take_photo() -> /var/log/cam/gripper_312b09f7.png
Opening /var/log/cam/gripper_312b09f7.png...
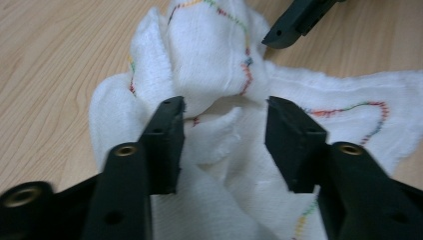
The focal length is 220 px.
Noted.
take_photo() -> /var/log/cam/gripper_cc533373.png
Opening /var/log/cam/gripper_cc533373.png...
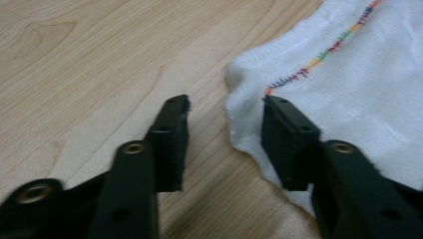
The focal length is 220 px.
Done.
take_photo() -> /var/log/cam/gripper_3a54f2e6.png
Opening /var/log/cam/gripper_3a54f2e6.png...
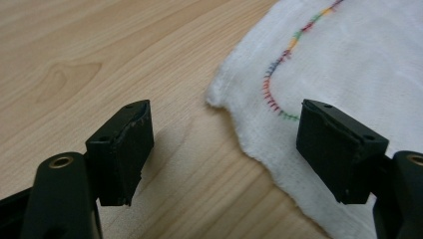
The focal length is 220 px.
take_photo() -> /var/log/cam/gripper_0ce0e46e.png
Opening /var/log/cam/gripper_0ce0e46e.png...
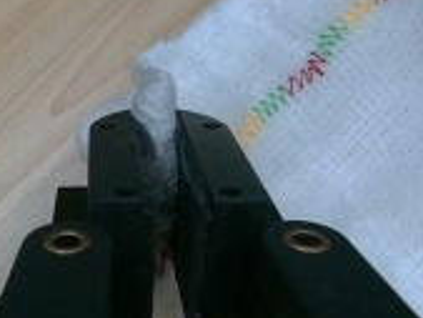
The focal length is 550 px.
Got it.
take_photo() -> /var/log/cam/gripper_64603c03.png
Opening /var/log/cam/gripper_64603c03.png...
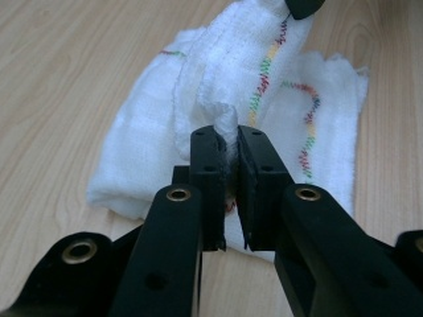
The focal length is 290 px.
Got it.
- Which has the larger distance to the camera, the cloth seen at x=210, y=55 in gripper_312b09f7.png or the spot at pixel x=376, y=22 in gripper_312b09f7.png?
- The spot at pixel x=376, y=22 in gripper_312b09f7.png.
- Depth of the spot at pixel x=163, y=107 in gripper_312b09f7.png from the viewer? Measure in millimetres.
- Around 91 mm.
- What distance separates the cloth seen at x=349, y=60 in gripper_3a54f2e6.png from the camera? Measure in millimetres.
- Around 134 mm.
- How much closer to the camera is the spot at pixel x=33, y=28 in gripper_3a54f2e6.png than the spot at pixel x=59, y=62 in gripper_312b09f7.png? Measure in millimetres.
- 42 mm.
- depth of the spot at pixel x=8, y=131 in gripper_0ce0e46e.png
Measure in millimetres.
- Around 166 mm.
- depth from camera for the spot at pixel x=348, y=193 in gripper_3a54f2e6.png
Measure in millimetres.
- Around 66 mm.
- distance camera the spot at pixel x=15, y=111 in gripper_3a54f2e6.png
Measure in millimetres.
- Around 110 mm.
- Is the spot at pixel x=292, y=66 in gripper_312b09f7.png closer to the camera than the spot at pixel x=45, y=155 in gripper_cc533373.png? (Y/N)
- N.
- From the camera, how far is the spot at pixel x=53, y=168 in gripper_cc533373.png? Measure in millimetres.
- Around 100 mm.
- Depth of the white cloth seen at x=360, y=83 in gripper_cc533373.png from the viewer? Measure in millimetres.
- Around 112 mm.
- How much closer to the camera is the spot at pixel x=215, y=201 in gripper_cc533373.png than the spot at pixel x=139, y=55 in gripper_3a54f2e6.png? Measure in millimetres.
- 31 mm.
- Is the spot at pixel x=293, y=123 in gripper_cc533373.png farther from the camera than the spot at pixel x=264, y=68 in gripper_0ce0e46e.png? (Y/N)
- N.
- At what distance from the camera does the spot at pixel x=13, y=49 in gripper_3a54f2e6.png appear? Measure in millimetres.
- Around 127 mm.
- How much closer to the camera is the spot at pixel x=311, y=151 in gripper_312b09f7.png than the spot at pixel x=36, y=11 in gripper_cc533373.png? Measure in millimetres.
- 63 mm.
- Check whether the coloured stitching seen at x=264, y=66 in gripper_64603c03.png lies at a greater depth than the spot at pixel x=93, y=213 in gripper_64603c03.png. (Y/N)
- N.
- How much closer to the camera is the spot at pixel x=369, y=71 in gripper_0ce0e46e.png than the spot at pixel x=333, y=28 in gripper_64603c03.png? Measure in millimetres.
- 107 mm.
